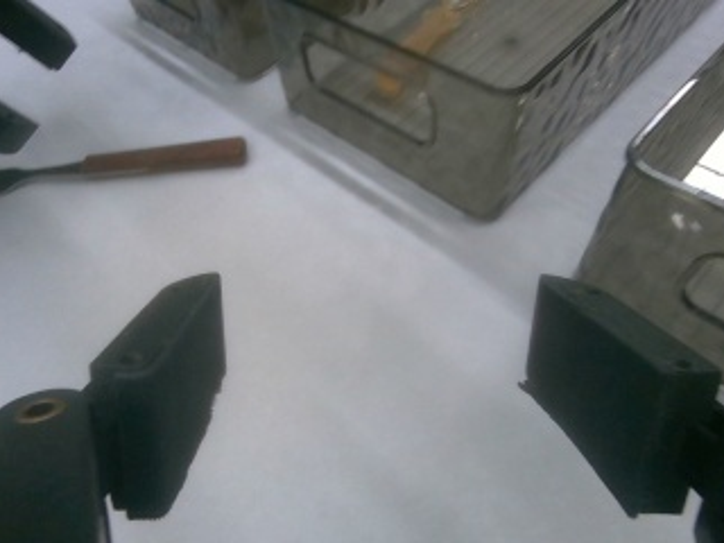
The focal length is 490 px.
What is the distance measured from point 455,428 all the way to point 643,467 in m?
0.121

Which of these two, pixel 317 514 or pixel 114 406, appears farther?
pixel 317 514

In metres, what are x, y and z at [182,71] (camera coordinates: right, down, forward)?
(-0.125, -0.139, 0.333)

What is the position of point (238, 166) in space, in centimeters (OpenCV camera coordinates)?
(-7.1, -6.0, 27.7)

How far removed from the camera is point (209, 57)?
1.093 ft

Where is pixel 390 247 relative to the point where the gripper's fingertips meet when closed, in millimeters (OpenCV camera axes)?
(11, -18, 125)

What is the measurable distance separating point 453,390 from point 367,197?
10.9 centimetres

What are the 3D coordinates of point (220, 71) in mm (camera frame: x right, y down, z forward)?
(-96, -137, 329)

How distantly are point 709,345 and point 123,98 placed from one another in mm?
349

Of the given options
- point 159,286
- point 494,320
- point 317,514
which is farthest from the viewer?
point 159,286

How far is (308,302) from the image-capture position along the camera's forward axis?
225mm

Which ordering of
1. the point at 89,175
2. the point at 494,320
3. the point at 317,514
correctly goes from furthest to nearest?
the point at 89,175 → the point at 494,320 → the point at 317,514

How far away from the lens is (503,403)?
7.62 inches

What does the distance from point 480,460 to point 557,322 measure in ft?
0.356

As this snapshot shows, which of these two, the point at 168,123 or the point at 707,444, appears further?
the point at 168,123

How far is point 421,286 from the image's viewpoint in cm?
22.5

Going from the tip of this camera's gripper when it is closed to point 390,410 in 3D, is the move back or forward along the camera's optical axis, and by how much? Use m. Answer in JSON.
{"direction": "forward", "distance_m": 0.083}

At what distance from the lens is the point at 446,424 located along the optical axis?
191 millimetres

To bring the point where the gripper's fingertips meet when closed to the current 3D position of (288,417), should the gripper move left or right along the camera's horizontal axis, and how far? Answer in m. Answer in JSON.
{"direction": "left", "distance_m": 0.032}

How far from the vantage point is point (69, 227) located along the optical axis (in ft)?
0.859

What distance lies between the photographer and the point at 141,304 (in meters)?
0.230

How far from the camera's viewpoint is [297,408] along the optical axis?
0.198 metres

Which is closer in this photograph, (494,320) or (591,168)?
(494,320)

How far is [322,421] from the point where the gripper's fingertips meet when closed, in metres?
0.099

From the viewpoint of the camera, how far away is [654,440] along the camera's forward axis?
0.072 m

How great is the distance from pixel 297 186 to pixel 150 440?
0.694 ft

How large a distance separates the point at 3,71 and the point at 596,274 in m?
0.423
